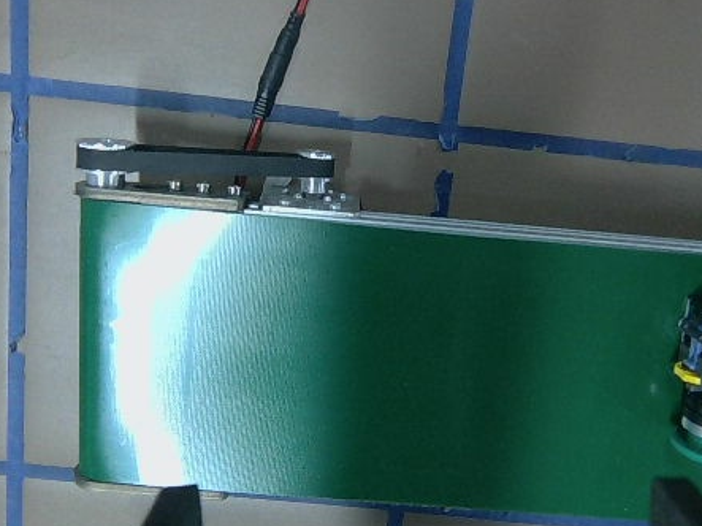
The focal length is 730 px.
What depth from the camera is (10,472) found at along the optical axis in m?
0.468

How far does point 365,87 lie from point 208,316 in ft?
0.497

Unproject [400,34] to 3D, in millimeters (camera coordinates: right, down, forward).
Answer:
(27, -125, 398)

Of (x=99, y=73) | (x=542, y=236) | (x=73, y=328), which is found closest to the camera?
(x=542, y=236)

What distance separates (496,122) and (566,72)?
47 mm

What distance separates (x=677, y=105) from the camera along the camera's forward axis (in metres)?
0.408

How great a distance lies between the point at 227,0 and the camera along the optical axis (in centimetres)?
39.3

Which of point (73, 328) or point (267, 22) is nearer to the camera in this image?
point (267, 22)

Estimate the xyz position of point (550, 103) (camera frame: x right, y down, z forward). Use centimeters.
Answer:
(11.2, -8.9, 40.7)

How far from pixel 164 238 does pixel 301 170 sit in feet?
0.250

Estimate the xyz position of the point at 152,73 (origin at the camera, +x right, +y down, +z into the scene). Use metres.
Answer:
(-0.109, -0.105, 0.403)

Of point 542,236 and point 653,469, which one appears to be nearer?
point 542,236

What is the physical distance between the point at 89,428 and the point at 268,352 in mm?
102

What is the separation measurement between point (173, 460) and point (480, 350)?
0.168 m

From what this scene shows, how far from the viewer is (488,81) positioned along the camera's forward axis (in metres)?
0.404

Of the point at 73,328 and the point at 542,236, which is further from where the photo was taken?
the point at 73,328

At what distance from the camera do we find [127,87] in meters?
0.405

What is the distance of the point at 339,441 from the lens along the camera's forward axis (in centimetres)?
38.2

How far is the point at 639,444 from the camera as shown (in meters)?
0.382

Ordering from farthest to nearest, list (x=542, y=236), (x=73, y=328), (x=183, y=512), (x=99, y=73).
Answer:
(x=73, y=328) > (x=99, y=73) > (x=542, y=236) > (x=183, y=512)

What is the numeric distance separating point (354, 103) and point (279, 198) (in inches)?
3.07

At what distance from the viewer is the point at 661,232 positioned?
0.427 meters

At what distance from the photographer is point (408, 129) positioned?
411 millimetres
